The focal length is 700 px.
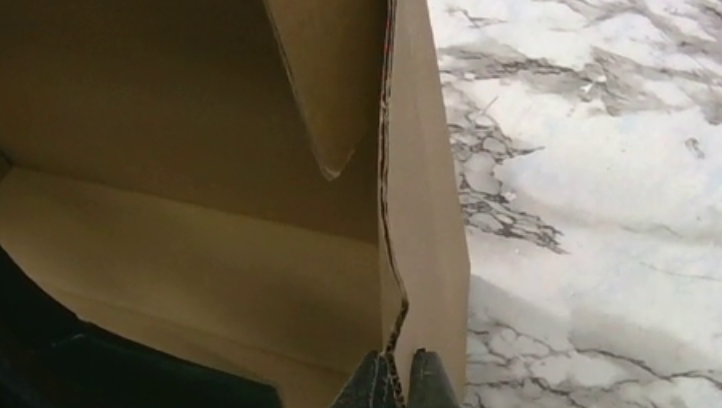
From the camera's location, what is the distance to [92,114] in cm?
29.5

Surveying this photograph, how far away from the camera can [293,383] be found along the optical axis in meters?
0.285

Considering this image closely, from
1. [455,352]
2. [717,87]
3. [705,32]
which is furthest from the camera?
[705,32]

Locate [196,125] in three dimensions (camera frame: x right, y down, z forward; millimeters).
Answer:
(-62, -29, 278)

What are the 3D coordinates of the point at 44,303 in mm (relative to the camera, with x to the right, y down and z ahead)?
(-101, 32, 231)

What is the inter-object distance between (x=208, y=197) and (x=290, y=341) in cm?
7.5

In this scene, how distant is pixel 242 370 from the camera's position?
0.292 m

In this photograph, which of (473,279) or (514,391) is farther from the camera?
(473,279)

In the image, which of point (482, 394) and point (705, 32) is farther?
point (705, 32)

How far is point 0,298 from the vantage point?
0.225m

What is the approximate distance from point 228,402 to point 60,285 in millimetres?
113

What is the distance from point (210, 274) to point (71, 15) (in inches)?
4.65

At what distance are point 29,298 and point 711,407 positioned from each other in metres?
0.240

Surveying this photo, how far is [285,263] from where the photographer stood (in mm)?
308

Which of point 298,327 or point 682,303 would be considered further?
point 298,327

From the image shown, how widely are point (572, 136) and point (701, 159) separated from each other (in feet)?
0.195

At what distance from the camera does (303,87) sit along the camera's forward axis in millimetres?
156

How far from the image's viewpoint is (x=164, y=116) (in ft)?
0.917

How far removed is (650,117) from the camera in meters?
0.324

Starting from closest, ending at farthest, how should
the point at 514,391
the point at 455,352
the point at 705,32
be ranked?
1. the point at 455,352
2. the point at 514,391
3. the point at 705,32

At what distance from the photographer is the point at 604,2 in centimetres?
37.5

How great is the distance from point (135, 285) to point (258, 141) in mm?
98

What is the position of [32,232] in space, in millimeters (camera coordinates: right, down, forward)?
(-152, 14, 340)
